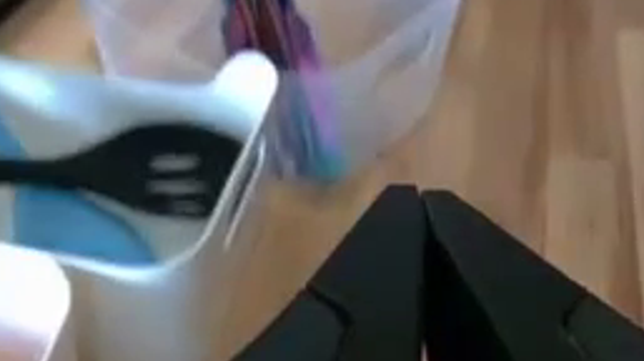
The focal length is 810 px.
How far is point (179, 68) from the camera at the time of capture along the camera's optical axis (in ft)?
1.487

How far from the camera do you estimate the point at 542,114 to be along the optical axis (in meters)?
0.463

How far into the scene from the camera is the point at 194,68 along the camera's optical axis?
44.7 cm

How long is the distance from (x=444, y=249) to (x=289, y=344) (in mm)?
25

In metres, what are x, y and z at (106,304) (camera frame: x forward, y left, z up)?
(0.306, 0.079, -0.045)

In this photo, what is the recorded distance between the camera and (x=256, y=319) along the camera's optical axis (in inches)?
14.24

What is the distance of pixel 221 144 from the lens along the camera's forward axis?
0.410 m

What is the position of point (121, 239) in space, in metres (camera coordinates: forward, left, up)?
(0.374, 0.090, -0.026)

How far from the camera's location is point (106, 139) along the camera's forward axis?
407 mm

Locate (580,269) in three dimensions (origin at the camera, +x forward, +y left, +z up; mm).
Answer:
(383, -121, -41)

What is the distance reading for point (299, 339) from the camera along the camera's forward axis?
68mm

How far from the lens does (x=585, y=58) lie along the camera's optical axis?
1.645 ft

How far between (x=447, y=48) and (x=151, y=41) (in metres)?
0.182

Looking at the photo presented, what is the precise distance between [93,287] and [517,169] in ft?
0.761

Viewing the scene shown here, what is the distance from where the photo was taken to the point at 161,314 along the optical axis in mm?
316

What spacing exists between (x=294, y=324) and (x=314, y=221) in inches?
13.02

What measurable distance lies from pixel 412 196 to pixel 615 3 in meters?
0.499
